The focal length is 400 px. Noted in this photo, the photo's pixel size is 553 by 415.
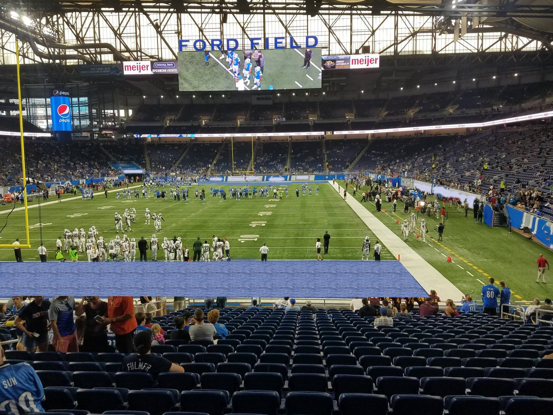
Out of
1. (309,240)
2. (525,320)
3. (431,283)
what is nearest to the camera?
(525,320)

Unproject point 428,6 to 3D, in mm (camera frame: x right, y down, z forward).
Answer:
(5416, -7147, 14305)

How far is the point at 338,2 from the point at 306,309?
12.0m

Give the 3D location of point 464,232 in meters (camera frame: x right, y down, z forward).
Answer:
(12.04, 1.59, 25.60)

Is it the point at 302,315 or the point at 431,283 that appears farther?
the point at 431,283

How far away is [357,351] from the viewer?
641 cm

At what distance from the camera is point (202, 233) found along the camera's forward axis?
25.7m

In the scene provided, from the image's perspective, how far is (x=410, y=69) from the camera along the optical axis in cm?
5846

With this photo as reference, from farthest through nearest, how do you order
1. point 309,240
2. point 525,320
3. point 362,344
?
point 309,240 > point 525,320 > point 362,344

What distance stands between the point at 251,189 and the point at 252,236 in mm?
21766

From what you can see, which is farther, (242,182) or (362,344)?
(242,182)

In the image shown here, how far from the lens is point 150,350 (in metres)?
5.92

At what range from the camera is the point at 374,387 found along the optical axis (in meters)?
5.05

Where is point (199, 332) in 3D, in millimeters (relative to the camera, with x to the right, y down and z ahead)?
(-1309, 2133, 6744)

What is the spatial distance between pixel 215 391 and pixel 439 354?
419 centimetres

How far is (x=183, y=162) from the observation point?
76527mm

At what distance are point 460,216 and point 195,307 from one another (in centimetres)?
2471

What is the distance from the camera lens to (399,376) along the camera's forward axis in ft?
15.7

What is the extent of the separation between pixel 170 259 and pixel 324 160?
191 ft

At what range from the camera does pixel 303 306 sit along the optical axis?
14025 millimetres

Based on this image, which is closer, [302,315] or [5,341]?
[5,341]

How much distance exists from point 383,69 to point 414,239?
126 feet

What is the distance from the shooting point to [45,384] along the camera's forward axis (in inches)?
182
